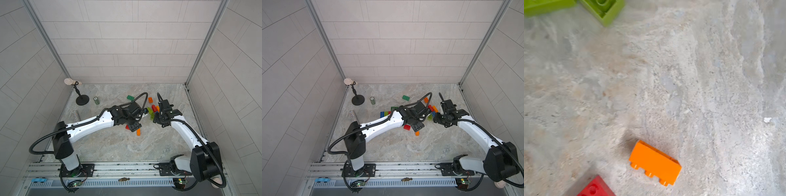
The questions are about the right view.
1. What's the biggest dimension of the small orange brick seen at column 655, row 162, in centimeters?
4.9 cm
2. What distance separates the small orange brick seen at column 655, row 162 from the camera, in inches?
8.7 in
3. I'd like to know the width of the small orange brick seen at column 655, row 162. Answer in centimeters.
2.6 cm
